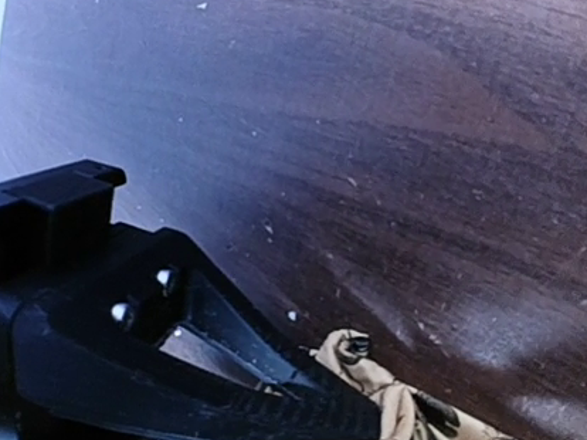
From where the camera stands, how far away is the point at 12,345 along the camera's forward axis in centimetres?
8.1

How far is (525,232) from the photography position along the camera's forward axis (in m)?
0.091

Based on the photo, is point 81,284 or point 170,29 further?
point 170,29

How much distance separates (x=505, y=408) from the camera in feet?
0.310

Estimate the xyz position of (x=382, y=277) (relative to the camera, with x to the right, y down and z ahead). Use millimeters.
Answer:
(22, 14, 118)

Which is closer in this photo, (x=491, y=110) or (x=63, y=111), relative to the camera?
(x=491, y=110)

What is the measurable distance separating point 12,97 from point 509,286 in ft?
1.635

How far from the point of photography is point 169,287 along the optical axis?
0.119 m

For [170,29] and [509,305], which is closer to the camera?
[509,305]

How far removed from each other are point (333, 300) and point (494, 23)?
8.2 centimetres

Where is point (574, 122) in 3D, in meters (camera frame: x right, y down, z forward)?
(0.055, -0.019, 0.082)

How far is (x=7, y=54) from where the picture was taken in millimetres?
455

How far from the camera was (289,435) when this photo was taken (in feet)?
0.302

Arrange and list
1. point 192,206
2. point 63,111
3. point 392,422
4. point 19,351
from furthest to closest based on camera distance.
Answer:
point 63,111, point 192,206, point 392,422, point 19,351

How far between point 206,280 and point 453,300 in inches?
2.43

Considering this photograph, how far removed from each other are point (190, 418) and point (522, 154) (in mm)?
84

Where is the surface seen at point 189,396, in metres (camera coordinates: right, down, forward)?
(-0.020, 0.034, 0.086)

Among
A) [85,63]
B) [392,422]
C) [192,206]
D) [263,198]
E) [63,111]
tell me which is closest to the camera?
[392,422]

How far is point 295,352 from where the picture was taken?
116 millimetres

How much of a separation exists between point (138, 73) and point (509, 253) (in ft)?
0.587

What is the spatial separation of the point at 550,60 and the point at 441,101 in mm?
27

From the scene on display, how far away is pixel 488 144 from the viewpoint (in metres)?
0.096

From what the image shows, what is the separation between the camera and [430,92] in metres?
0.105
